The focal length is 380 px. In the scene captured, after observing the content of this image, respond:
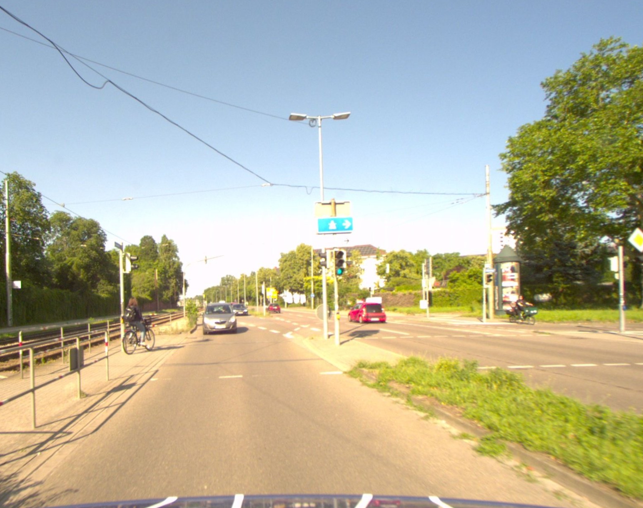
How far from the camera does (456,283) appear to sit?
2100 inches

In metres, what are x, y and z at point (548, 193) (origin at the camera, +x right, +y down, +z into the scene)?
(15.24, -3.86, 31.60)

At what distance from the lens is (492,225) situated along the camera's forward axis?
30308 millimetres

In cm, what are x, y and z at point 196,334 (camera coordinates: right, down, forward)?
(-666, 423, 1876)

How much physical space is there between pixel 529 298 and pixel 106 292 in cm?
5192

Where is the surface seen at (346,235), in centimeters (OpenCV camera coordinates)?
(65, -55, 1292)

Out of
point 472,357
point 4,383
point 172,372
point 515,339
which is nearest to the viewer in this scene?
point 4,383

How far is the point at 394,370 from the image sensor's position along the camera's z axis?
26.0ft

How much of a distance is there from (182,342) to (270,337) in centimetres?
410

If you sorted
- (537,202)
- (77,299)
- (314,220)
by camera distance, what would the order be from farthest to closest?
(77,299) > (537,202) > (314,220)

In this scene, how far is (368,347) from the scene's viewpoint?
13.4 m

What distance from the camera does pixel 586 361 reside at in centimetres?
1098

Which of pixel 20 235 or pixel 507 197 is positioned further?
pixel 507 197

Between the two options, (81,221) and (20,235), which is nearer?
(20,235)

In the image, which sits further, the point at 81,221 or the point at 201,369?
the point at 81,221

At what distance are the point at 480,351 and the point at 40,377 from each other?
1229cm

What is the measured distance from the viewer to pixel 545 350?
13035 millimetres

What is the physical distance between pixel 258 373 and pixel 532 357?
24.2 feet

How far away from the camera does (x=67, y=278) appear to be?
36201 millimetres

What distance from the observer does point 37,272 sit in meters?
32.3

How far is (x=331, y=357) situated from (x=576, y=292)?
45863 mm

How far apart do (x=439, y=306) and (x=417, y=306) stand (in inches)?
90.4

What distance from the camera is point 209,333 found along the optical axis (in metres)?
17.6
